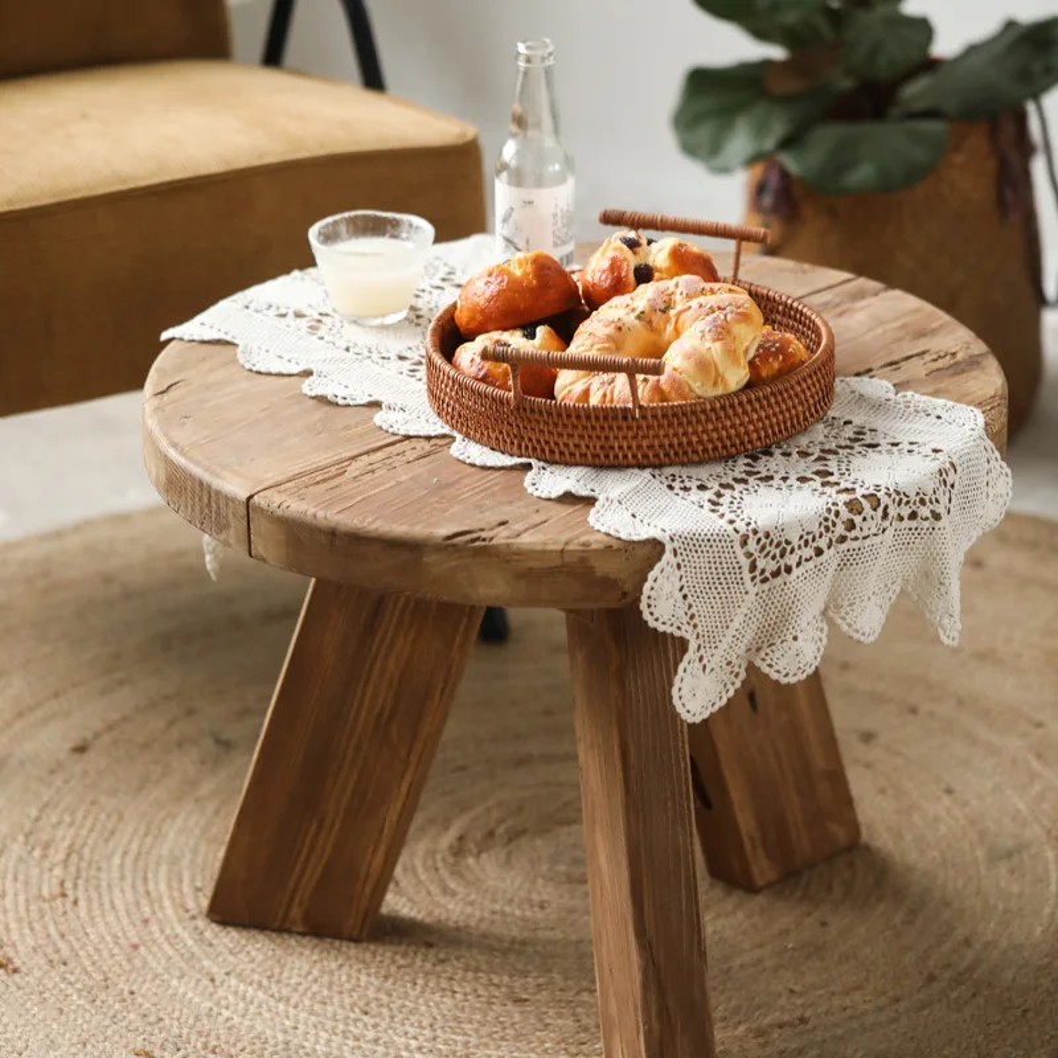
Q1. What's the camera's distance to the glass of milk at (370, 262)?
A1. 1.94 m.

Q2. Please report the distance between the lens and the golden baked pastry at (673, 336).
A2. 1.71 m.

Q3. Estimate the distance from the camera to the woven rattan tray at (640, 421).
A3. 1.66 m.

Q4. How far is the glass of milk at (370, 262) to the white crochet doily at (705, 513)?
A4. 0.45 m.

Q5. Which one is farther, camera-wise: the woven basket planter at (935, 241) or the white crochet doily at (705, 513)?
A5. The woven basket planter.

